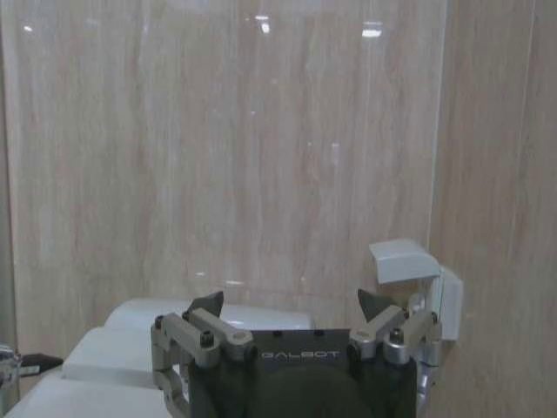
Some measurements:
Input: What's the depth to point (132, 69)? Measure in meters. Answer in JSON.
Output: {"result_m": 0.679}
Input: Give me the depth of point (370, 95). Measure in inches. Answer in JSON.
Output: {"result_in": 25.3}
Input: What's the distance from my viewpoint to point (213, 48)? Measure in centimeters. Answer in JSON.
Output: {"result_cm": 65.9}
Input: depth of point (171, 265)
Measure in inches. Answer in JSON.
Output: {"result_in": 27.9}
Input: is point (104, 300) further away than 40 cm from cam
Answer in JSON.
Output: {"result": true}
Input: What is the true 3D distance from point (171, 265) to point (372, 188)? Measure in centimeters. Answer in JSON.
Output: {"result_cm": 50.9}
